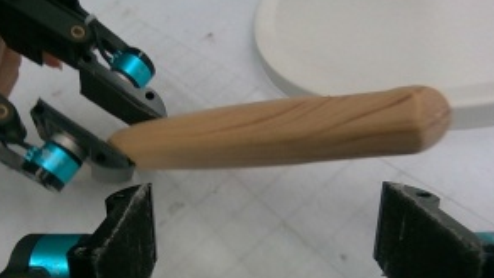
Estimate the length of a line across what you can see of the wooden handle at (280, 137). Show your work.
True span ≈ 1.7 cm
Endpoints: (276, 101), (283, 164)
Span in pixels = sqrt((283 - 276)^2 + (164 - 101)^2) = 63 px
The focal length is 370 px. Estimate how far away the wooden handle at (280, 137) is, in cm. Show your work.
Depth = focal length * true span / span in pixels = 370 * 1.7 / 63 = 10.0 cm
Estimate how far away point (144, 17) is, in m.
0.324
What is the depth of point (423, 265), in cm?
8.1
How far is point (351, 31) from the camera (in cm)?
19.1
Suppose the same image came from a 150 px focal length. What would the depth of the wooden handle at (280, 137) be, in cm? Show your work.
Depth = focal length * true span / span in pixels = 150 * 1.7 / 63 = 4.0 cm
